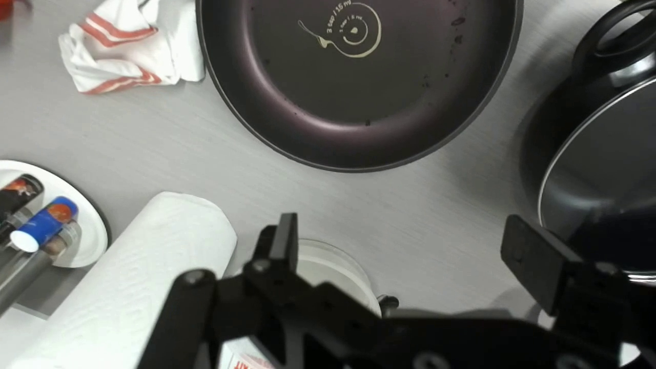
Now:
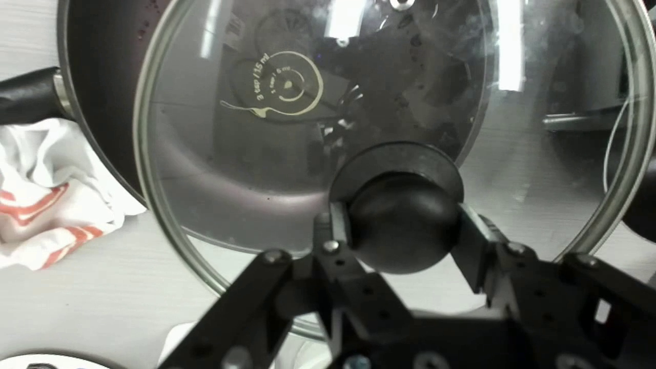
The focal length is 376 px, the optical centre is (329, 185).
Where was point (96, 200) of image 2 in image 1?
[166, 55]
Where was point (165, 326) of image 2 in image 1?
[155, 189]
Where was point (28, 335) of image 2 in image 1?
[37, 149]
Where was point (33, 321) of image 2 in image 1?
[48, 138]
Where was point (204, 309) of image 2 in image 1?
[197, 187]
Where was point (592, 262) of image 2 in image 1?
on the gripper
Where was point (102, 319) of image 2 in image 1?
[108, 161]
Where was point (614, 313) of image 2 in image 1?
on the gripper
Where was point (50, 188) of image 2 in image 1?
[149, 25]
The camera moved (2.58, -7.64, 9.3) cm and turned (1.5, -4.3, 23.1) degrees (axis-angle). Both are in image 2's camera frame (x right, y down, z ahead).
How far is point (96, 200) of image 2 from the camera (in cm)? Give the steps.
In image 1: (166, 55)
Lens distortion: small
With the camera's turn undone = (166, 55) rotated by (-1.5, 4.3, -23.1) degrees = (165, 135)
Parallax in x = 165 − 96 = 69 px
Pixels from centre = 165 − 329 = -164 px
Depth = (focal length × move right − pixels from centre × move ahead) / parallax = (376 × 2.58 − (-164) × 9.3) / 69 = (970.08 − (-1525.2)) / 69 = 2495.28 / 69 = 36.2 cm
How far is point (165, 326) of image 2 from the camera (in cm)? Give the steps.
In image 1: (155, 189)
Lens distortion: small
With the camera's turn undone = (155, 189) rotated by (-1.5, 4.3, -23.1) degrees = (204, 259)
Parallax in y = 259 − 326 = -67 px
Pixels from centre = 259 − 185 = 74 px
Depth = (focal length × move down − pixels from centre × move ahead) / parallax = (376 × (-7.64) − 74 × 9.3) / (-67) = (-2872.64 − 688.2) / (-67) = -3560.84 / (-67) = 53.1 cm
